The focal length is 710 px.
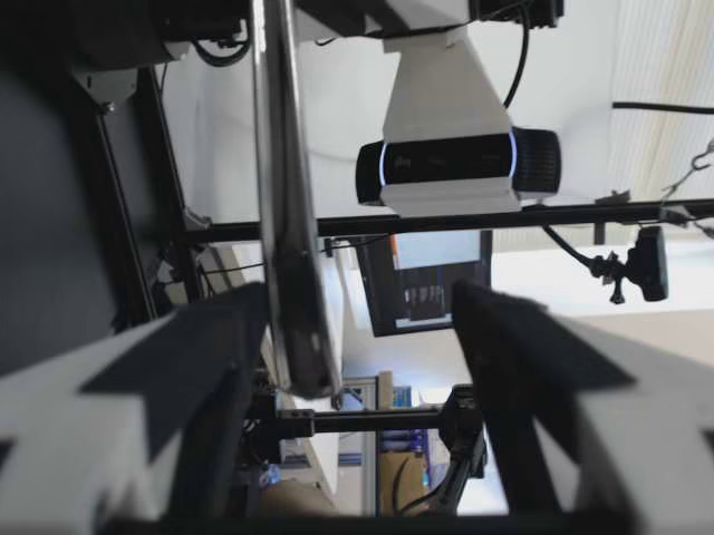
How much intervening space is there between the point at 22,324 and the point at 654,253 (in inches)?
27.37

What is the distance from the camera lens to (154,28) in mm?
648

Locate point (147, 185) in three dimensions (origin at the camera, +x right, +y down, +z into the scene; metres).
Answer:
(-0.281, -0.095, 0.863)

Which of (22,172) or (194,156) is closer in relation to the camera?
(22,172)

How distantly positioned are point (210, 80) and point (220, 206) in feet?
0.671

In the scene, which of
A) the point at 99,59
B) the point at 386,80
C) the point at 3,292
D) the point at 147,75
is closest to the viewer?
the point at 3,292

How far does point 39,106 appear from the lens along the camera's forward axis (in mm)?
616

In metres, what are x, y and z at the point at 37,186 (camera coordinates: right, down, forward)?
(-0.291, -0.066, 0.605)

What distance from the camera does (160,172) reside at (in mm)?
897

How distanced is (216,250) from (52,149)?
421 mm

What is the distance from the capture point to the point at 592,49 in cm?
93.8

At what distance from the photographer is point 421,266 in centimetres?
192.1

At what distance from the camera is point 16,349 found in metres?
0.559

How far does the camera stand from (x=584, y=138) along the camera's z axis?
0.977 m

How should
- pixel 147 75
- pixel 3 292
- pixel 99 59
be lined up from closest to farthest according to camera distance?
pixel 3 292 → pixel 99 59 → pixel 147 75

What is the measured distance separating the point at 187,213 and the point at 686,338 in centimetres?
193.6

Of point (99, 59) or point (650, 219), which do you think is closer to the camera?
point (99, 59)

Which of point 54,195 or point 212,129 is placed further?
point 212,129

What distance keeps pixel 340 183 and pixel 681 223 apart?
0.472 m

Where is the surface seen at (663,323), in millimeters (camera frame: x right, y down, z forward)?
(945, 200, 2369)

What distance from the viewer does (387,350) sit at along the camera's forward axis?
122.53 inches

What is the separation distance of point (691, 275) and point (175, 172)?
1820mm

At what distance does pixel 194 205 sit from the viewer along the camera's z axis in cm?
103.2
